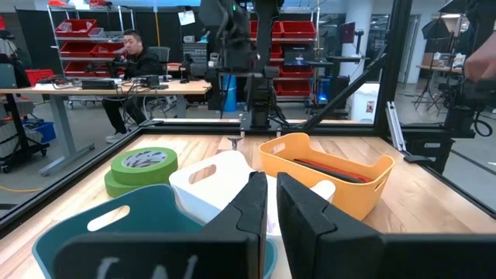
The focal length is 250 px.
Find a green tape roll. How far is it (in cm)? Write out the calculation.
Position in the image: (143, 167)
Edges: (112, 169), (176, 163)
Apparent size = √((176 - 112)² + (169 - 163)²) = 64 px
Real size ≈ 11.1 cm
Depth = focal length · real size / apparent size = 250 · 11.1 / 64 = 43.4 cm
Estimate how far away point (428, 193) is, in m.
0.460
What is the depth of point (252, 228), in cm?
6.1
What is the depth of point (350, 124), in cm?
80.1
